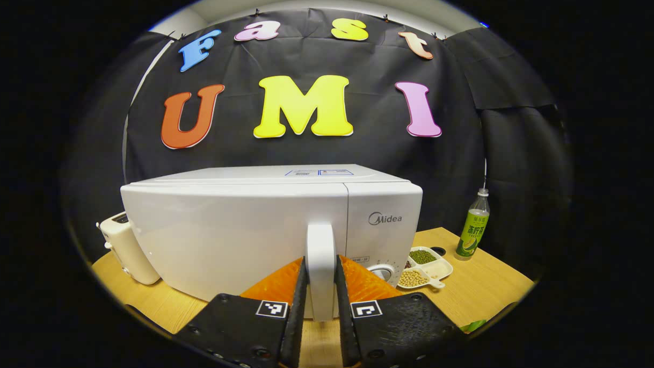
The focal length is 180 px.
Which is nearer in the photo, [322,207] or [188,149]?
[322,207]

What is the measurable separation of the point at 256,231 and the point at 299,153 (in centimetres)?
45.0

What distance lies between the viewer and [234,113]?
49.0 centimetres

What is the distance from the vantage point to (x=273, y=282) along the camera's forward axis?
93mm

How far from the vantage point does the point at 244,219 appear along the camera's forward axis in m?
0.12

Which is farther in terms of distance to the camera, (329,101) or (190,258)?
(329,101)

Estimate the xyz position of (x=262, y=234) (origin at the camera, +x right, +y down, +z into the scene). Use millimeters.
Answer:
(-52, 47, 128)

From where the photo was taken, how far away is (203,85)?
0.44m

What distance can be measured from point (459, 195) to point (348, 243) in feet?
2.32

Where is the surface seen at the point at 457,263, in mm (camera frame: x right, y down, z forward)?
(308, 212, 275)

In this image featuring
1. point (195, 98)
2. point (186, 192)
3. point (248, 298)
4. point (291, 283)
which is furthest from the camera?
point (195, 98)

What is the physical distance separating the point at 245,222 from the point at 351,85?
647mm

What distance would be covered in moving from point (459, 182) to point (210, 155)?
38.39 inches

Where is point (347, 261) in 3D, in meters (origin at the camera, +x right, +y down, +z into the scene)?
(0.016, 0.069, 0.123)

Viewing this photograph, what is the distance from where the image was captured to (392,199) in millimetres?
131

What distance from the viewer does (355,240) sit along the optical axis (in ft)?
0.44

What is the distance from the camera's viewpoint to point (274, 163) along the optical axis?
1.764 ft

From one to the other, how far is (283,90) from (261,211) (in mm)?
569

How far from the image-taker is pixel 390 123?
0.56 m

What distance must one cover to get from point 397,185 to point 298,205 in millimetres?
84

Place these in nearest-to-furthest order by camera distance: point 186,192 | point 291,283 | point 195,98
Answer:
point 291,283 → point 186,192 → point 195,98

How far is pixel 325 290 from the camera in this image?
0.353ft

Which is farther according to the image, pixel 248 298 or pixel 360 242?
pixel 360 242
